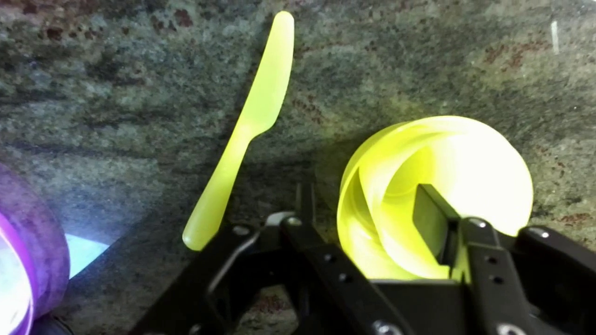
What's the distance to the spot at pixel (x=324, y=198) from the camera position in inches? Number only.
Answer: 10.0
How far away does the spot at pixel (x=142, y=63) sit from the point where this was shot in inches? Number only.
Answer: 8.4
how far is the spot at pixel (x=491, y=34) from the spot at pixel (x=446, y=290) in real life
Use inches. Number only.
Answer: 8.0
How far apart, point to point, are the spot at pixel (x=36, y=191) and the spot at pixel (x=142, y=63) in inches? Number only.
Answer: 4.6
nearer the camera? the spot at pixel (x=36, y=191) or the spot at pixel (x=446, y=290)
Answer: spot at pixel (x=446, y=290)
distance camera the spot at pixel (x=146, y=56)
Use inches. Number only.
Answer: 8.3
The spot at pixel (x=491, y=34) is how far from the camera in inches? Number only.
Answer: 9.0
